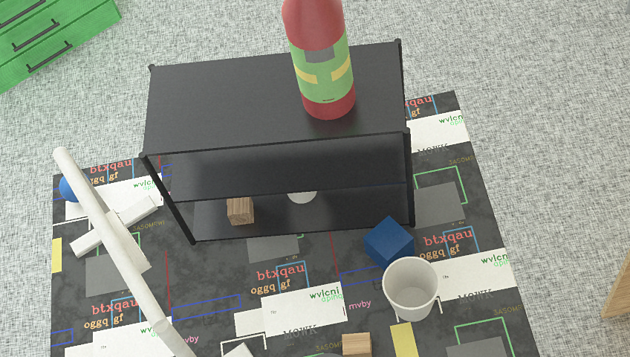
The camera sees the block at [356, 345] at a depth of 1.22 meters.
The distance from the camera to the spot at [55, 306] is 1.35 meters.
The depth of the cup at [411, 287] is 1.28 meters.
